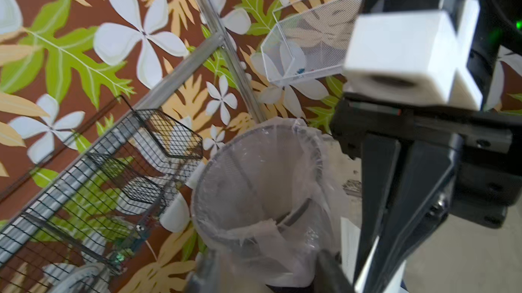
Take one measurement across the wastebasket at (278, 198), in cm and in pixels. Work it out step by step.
Actual size ≈ 21.8 cm
Edges: (231, 260), (323, 140)
Size in the image = √((323 - 231)² + (260 - 140)²) = 151 px
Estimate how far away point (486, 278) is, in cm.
43.1
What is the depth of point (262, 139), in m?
0.527
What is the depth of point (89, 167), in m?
0.445
